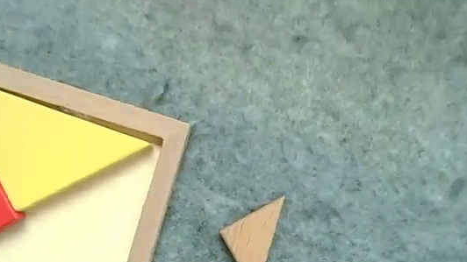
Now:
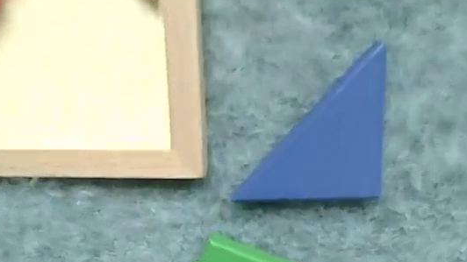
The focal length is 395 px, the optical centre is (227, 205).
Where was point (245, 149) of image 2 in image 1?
out of view
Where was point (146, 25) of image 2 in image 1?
out of view
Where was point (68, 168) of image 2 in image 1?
out of view
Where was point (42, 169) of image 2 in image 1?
out of view
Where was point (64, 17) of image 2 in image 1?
[67, 245]
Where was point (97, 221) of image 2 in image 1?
out of view
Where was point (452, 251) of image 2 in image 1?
out of view
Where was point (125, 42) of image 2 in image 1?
out of view
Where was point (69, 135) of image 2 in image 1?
out of view
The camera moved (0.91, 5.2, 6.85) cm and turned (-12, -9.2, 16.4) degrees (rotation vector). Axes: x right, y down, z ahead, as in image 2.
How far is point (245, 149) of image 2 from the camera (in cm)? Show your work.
Match in image 1: out of view, so can't triangulate
Depth by eye ~ 13.0 cm
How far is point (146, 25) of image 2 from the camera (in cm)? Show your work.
Match in image 1: out of view, so can't triangulate
Depth by eye ~ 11.9 cm
